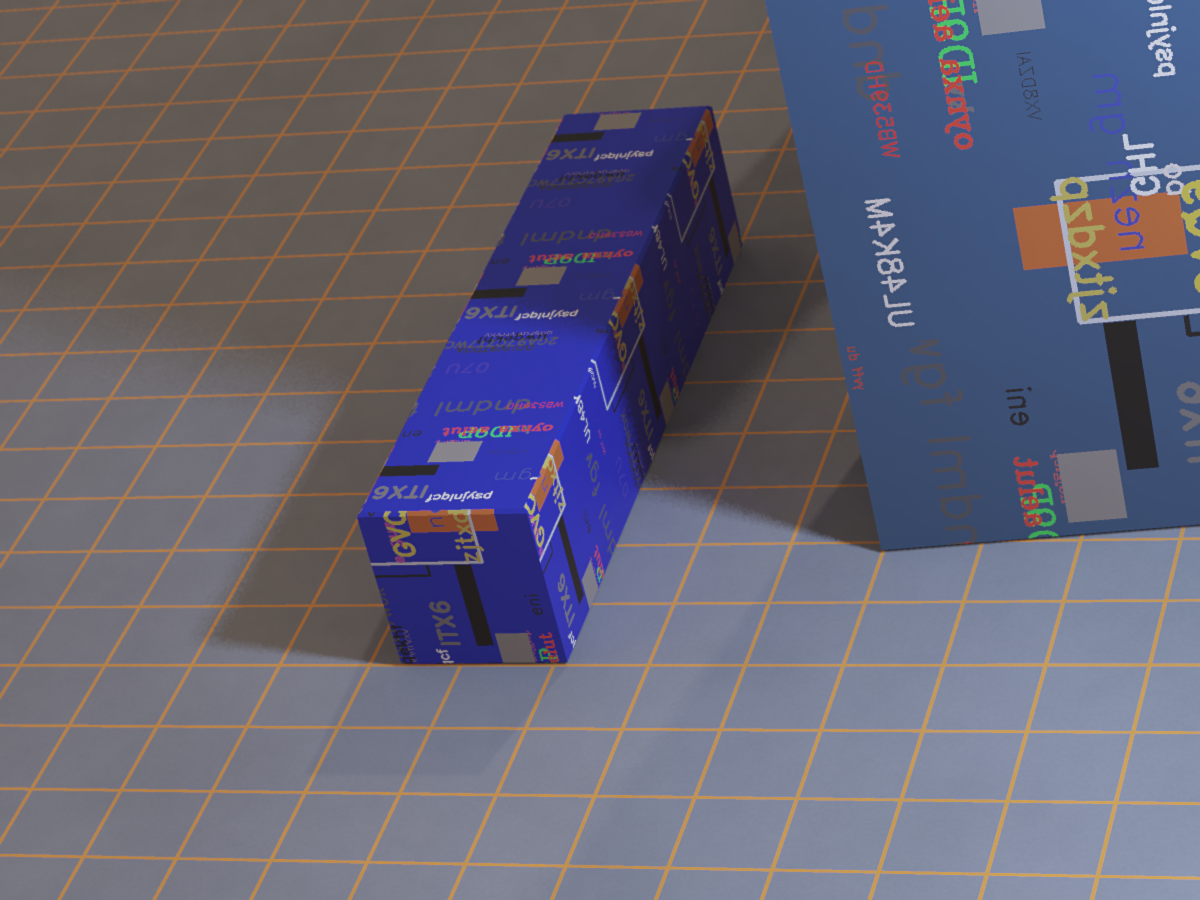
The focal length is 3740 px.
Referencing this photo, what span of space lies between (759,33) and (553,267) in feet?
0.631

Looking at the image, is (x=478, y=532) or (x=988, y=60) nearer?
(x=988, y=60)

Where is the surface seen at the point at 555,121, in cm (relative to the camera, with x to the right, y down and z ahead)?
(-1.2, -9.1, 103.0)

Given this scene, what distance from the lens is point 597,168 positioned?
91.5 centimetres

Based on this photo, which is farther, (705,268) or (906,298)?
(705,268)

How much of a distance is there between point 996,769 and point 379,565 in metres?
0.147

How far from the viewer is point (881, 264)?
78.5 centimetres

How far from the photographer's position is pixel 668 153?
91.3 centimetres

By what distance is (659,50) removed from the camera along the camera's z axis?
1052mm

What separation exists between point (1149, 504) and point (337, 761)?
0.184m

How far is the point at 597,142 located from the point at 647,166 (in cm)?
2.1

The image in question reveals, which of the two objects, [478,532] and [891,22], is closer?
[891,22]

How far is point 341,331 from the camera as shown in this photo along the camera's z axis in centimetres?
96.0

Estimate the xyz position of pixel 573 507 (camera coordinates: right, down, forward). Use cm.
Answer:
(-0.6, 1.3, 82.5)

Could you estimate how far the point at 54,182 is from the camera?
1065 mm

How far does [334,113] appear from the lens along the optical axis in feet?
3.488

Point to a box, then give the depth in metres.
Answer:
(553,392), 0.833 metres

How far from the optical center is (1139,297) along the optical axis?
2.560 feet
